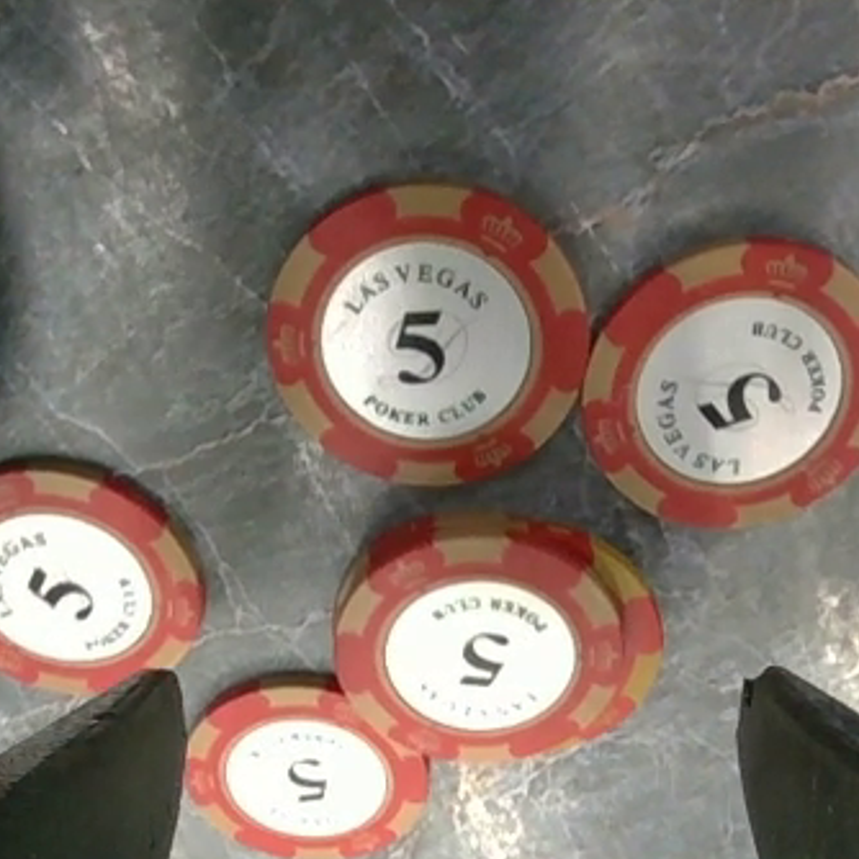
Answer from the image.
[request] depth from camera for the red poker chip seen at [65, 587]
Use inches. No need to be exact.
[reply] About 6 inches.
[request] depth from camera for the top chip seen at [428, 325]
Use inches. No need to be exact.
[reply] About 5 inches.
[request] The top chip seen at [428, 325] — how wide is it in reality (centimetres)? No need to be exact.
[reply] About 4 centimetres.
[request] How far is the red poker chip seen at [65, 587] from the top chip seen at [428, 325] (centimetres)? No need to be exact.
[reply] About 7 centimetres.
